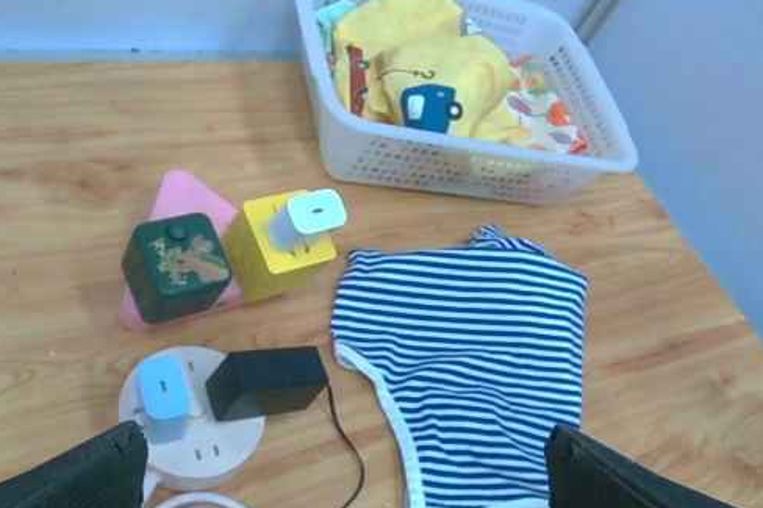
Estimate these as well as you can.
1. If the round white power strip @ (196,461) were pushed to the right in the image, would it end up nearer the photo's centre?
Yes.
2. Starting at the middle of the photo, does the path to the round white power strip head towards or away from the right border?
Away from.
